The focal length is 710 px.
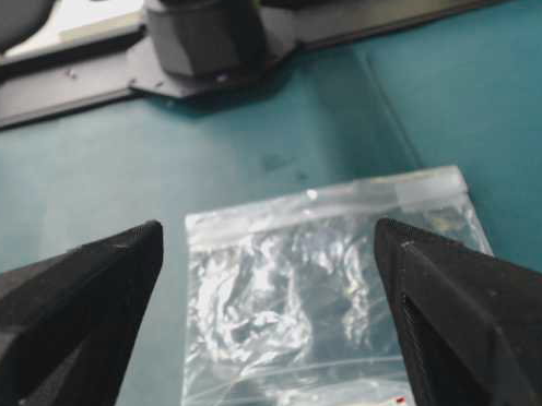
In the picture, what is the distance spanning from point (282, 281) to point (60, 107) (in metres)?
0.406

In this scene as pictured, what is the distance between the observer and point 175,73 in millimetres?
775

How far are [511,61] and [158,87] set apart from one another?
1.189 ft

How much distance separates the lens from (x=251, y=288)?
1.722ft

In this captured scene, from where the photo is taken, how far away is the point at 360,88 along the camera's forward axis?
0.720 metres

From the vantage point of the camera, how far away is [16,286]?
0.101 m

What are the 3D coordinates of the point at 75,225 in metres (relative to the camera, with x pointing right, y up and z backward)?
(-0.174, -0.020, -0.633)

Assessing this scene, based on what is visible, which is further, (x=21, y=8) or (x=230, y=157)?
(x=21, y=8)

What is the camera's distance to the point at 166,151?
70.0 cm

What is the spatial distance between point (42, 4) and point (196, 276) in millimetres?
1660

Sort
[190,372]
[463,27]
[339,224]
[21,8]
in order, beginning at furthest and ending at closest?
[21,8]
[463,27]
[339,224]
[190,372]

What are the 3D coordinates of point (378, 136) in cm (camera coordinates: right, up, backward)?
(9.8, 6.0, -64.9)

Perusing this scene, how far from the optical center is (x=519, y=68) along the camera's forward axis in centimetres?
69.3

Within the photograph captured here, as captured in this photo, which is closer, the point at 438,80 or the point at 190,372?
the point at 190,372

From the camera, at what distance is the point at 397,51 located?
76.5 cm

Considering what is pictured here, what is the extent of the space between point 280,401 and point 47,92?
22.27 inches

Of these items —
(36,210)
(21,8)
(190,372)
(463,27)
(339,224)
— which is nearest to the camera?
(190,372)

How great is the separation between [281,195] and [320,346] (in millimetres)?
174

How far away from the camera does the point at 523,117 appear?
2.066ft

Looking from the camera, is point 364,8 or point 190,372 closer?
point 190,372

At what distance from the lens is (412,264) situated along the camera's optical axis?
0.125 meters

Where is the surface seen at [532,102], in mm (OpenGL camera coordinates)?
(236, 91, -645)

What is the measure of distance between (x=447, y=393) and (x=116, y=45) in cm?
85.9
